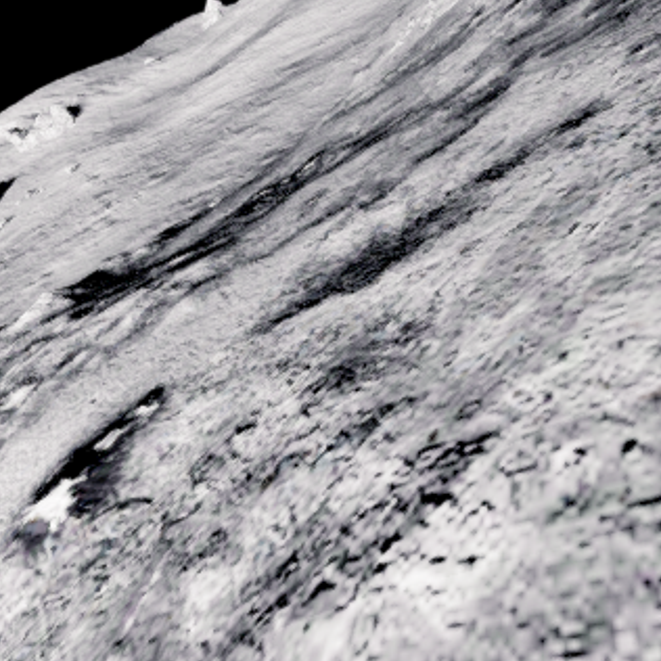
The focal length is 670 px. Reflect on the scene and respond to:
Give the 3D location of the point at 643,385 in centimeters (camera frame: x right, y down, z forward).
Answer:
(72, 13, 145)

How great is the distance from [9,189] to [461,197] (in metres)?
68.5

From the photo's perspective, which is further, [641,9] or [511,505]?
[641,9]

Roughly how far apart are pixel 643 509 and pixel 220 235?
16.7 feet

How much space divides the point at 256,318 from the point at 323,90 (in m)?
39.4

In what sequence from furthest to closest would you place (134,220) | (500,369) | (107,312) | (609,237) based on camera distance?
1. (134,220)
2. (107,312)
3. (609,237)
4. (500,369)

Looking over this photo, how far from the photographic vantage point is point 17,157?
2822 inches

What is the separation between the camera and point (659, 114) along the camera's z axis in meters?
2.48

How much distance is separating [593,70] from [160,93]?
2896 inches

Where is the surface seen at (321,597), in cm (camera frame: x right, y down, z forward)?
(-2, 66, 168)

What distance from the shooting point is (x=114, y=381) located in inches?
162

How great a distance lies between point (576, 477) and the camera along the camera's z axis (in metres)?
1.40

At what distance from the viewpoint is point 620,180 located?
7.28ft

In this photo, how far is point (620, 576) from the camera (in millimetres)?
1186

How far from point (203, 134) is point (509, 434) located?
47678 millimetres

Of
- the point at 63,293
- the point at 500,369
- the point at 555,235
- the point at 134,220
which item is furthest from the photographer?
the point at 134,220

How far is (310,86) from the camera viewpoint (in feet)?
140

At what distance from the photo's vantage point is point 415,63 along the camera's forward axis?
7643mm

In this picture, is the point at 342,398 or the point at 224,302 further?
the point at 224,302

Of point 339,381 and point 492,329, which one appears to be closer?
point 492,329

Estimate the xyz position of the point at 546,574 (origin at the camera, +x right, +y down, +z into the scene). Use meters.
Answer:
(0.44, 0.49, 1.29)

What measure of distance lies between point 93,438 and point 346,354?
1569 mm

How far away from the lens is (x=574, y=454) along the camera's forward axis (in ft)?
4.74
